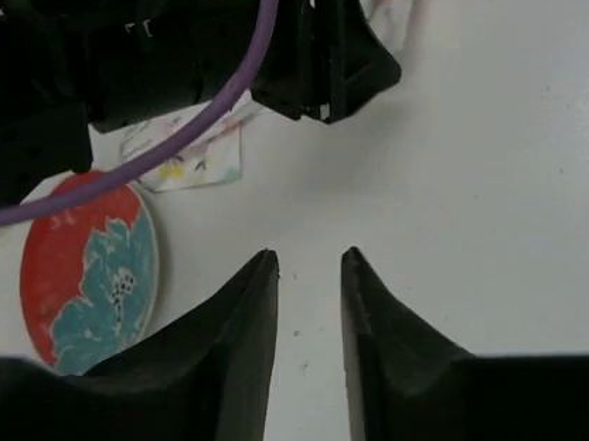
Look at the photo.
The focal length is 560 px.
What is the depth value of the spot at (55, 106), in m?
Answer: 0.231 metres.
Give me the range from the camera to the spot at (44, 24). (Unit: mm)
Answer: 222 millimetres.
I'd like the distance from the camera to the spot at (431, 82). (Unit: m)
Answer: 0.416 metres.
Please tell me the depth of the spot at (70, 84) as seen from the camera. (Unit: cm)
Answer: 23.7 centimetres.
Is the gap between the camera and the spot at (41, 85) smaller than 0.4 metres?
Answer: Yep.
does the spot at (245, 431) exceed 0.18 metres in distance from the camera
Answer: Nope.
